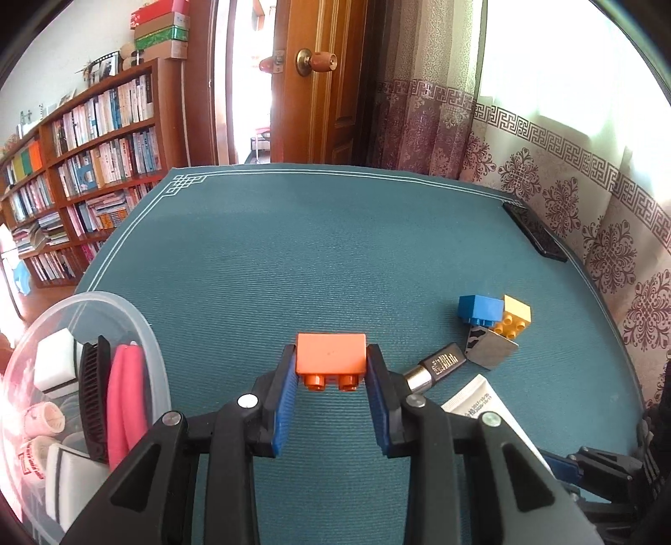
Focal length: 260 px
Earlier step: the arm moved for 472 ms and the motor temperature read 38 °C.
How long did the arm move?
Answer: 472 ms
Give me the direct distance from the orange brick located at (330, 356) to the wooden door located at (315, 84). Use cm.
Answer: 64.5 cm
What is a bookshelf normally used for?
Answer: Storing and displaying books
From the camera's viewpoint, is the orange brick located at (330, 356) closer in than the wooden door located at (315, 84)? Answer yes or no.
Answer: yes
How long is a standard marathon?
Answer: About 42.2 km
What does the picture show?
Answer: A gripper holds a toy block above a table with a clear tub and other small items, in a room with bookshelves, a door and curtains.
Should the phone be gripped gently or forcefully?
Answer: Gently
